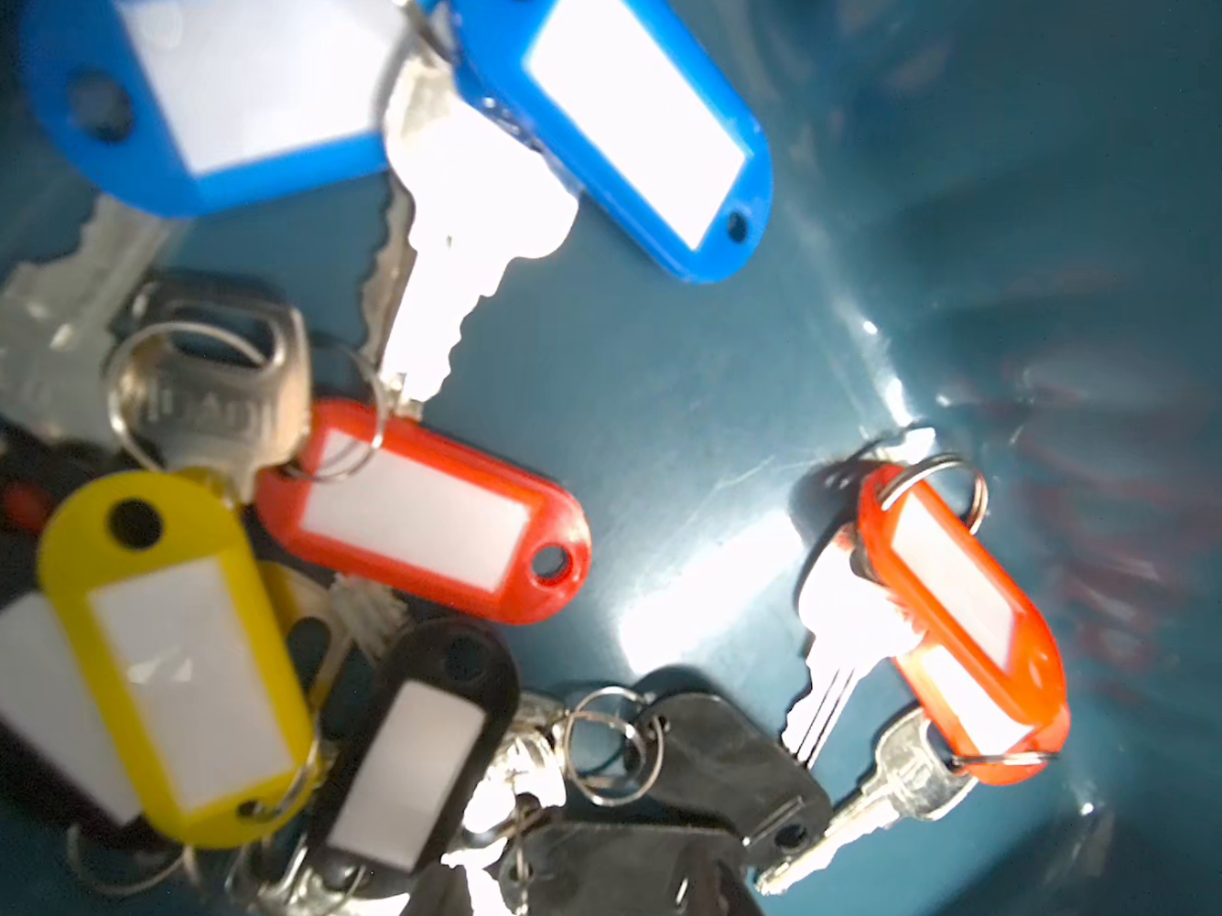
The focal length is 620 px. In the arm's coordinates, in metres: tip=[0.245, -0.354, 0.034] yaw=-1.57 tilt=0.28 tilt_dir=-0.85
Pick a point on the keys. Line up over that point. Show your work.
Keys: pixel (192, 656)
Where the gripper would land: (568, 824)
Error right in the image: about -0.051 m
Error up in the image: about 0.040 m
Image right, in the arm's axes = (cos(yaw), sin(yaw)) = (cos(-1.57), sin(-1.57)) = (0.001, -1.000)
Image up, in the arm's axes = (-sin(yaw), cos(yaw)) = (1.000, 0.001)
Move = error right * image right + error up * image up = -0.051 * (0.001, -1.000) + 0.040 * (1.000, 0.001) = (0.040, 0.051) m
Target = tip + move = (0.245, -0.354) + (0.040, 0.051) = (0.285, -0.303) m
Distance to move = sqrt(0.040^2 + 0.051^2) = 0.065 m
Lined up already (within 0.02 m)? 0.065 >= 0.02, so no
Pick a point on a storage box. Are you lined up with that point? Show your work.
Storage box: pixel (714, 400)
Where the gripper would land: (568, 824)
Error right in the image: about 0.023 m
Error up in the image: about 0.068 m
Image right, in the arm's axes = (cos(yaw), sin(yaw)) = (cos(-1.57), sin(-1.57)) = (0.001, -1.000)
Image up, in the arm's axes = (-sin(yaw), cos(yaw)) = (1.000, 0.001)
Move = error right * image right + error up * image up = 0.023 * (0.001, -1.000) + 0.068 * (1.000, 0.001) = (0.068, -0.023) m
Target = tip + move = (0.245, -0.354) + (0.068, -0.023) = (0.313, -0.377) m
Distance to move = sqrt(0.068^2 + (-0.023)^2) = 0.072 m
Lined up (within 0.02 m)? 0.072 >= 0.02, so no
